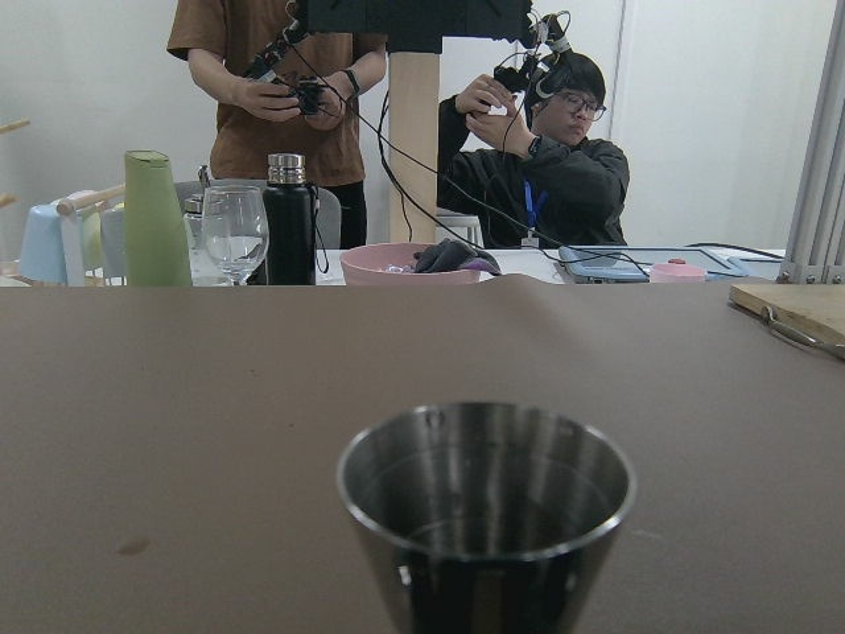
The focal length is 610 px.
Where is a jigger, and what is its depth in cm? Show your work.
Position in the image: (489, 507)
Edge pixels: (354, 518), (623, 518)
Apparent span = 623 - 354 = 269 px
Actual span ≈ 6.1 cm
Depth = focal length × actual span / apparent span = 610 × 6.1 / 269 = 13.8 cm
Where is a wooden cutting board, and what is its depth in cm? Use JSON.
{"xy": [811, 309], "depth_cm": 55.9}
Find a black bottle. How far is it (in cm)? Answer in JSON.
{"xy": [288, 197], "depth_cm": 83.7}
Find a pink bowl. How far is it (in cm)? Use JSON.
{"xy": [365, 271], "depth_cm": 77.1}
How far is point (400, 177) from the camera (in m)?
1.239
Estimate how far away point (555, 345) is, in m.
0.506
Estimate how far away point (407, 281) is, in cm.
75.1
